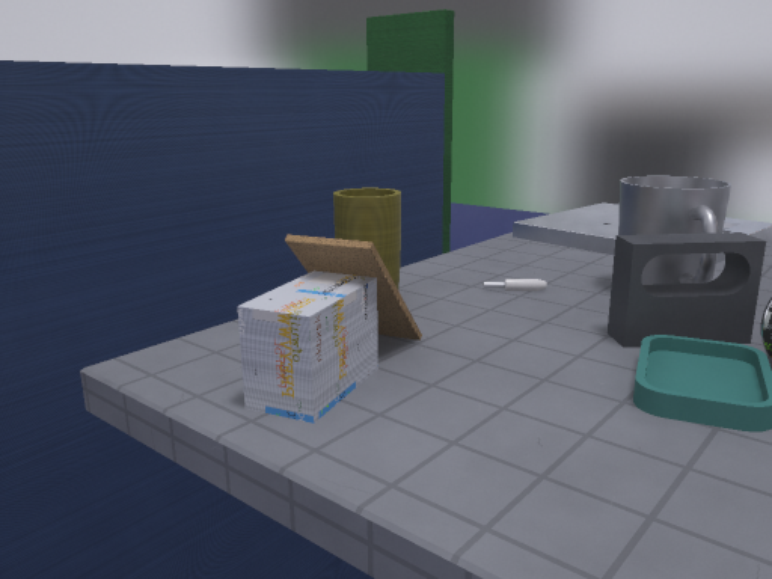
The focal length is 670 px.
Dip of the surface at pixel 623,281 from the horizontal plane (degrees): 89 deg
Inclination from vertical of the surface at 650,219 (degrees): 3 deg
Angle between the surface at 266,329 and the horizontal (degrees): 90 deg
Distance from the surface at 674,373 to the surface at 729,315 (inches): 3 inches
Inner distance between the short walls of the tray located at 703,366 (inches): 3 inches
